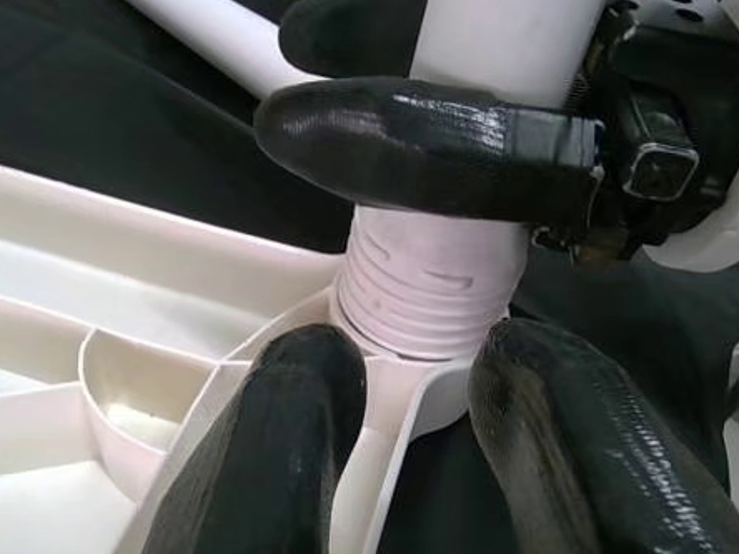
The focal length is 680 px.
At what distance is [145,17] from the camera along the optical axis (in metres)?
0.398

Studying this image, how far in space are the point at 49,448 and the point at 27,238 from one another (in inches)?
3.65

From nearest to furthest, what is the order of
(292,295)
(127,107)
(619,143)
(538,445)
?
(538,445), (619,143), (292,295), (127,107)

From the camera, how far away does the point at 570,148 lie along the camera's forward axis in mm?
142

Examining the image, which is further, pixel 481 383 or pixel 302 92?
pixel 302 92

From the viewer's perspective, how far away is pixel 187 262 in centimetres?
22.9

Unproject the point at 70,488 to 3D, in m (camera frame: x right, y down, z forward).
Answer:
(-0.079, 0.056, 0.174)

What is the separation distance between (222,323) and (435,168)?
115 millimetres

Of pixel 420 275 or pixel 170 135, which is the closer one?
pixel 420 275

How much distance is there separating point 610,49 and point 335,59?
0.294ft

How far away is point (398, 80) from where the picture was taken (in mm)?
142

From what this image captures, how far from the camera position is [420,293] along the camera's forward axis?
0.175 meters

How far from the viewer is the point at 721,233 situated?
15.1cm

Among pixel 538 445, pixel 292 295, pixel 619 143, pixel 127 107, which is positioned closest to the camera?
pixel 538 445

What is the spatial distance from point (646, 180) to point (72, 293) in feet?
0.593

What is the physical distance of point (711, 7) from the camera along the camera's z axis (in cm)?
15.9

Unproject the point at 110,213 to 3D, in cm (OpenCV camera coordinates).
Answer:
(-8.7, -2.1, 22.7)

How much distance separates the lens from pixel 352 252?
0.190 metres

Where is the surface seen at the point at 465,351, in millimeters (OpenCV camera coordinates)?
(27, 21, 188)

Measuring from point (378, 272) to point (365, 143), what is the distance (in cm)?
4.7

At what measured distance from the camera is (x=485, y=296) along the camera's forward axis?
0.585 feet

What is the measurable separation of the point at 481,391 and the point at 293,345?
0.028 m

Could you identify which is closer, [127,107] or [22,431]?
[22,431]
